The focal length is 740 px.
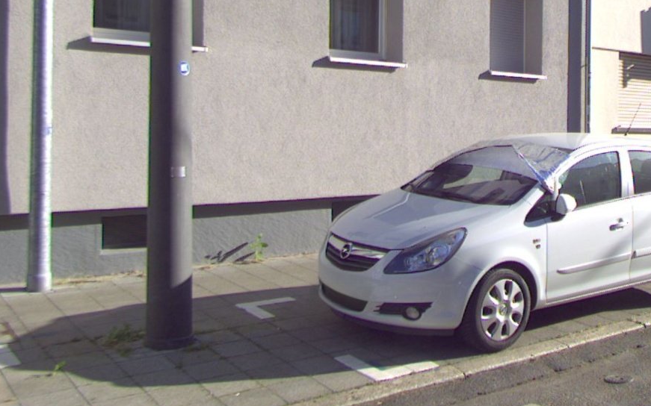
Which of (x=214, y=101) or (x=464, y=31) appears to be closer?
(x=214, y=101)

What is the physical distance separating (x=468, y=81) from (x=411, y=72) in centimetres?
95

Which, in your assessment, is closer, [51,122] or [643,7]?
[51,122]

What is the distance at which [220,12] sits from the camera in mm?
7837

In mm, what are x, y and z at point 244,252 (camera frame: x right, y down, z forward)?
(-828, 497, 8334)

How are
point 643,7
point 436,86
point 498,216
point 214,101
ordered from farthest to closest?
point 643,7
point 436,86
point 214,101
point 498,216

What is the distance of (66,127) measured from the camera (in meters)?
7.26

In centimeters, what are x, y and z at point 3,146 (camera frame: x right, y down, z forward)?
(-274, -50, 701)

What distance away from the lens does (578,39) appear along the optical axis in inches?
418

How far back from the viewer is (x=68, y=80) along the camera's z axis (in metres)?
7.21

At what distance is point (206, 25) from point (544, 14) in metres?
5.10

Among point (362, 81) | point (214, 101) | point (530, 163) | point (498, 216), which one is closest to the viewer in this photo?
point (498, 216)

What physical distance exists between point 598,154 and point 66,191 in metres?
4.80

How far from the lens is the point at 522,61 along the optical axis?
10.6 meters

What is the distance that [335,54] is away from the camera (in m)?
8.48

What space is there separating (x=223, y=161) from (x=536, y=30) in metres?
5.13

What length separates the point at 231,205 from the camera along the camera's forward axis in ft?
26.9

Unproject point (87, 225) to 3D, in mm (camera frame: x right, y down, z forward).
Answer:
(-2186, 180, 7518)

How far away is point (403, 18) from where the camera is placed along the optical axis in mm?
9021

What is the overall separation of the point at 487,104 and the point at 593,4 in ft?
9.47

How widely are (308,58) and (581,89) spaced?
15.3 feet

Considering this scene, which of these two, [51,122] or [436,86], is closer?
[51,122]

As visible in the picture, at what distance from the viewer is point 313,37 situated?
8.40 m
